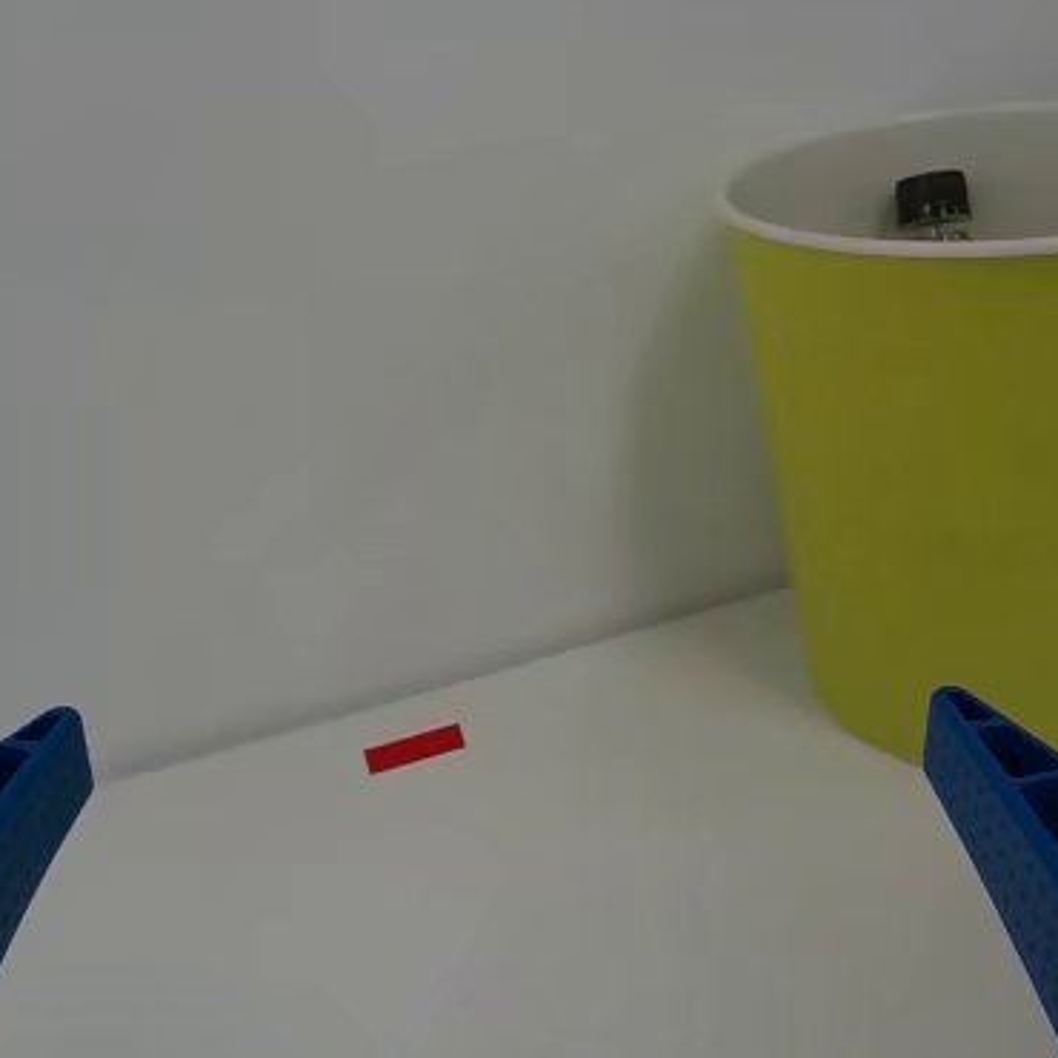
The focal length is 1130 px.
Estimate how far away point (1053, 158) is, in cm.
49.6
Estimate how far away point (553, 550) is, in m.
0.56
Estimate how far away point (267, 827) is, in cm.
50.0
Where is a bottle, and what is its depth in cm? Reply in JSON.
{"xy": [927, 207], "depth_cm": 49.3}
